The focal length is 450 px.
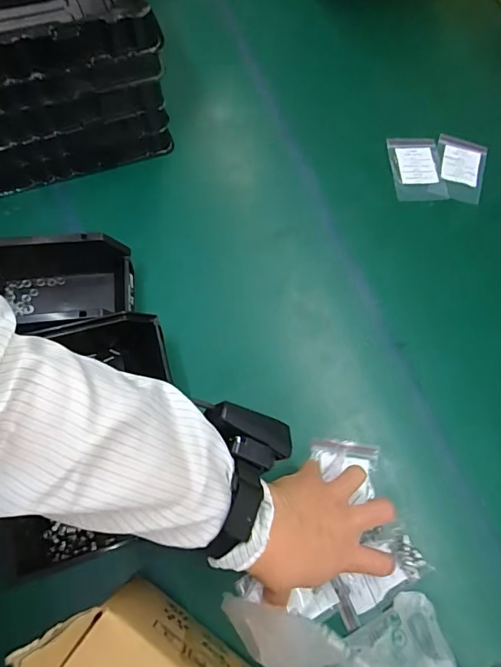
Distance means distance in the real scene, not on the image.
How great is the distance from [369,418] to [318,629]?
8.63 inches

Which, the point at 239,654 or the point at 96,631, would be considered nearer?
the point at 96,631

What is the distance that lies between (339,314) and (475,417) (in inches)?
7.34

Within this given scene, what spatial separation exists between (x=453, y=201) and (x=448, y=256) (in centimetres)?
9.6

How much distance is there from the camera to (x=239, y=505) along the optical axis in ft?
0.975

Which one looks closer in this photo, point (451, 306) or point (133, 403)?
point (133, 403)

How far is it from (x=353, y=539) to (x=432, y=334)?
25.6 cm

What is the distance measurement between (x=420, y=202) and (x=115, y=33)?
410 mm

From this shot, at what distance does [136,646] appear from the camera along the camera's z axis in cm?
25.8

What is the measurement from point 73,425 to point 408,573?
14.05 inches

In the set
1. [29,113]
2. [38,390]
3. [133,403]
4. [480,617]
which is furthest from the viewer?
[29,113]

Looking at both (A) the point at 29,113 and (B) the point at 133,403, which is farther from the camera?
(A) the point at 29,113

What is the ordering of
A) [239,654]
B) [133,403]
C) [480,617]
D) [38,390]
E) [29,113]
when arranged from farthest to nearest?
[29,113], [480,617], [239,654], [133,403], [38,390]

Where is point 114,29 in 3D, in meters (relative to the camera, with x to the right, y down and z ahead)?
(-0.135, -0.302, 0.443)

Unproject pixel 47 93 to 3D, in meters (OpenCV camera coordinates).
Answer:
(-0.216, -0.255, 0.474)

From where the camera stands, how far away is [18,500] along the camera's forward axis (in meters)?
0.233

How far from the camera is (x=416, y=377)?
503 millimetres

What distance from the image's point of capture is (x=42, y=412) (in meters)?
0.232

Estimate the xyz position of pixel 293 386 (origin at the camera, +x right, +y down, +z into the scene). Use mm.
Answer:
(47, 58, 485)

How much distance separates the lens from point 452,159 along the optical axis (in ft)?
2.023

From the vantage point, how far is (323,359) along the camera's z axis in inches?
19.82

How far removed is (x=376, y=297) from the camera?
0.536 m

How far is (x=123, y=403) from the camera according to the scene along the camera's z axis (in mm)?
262
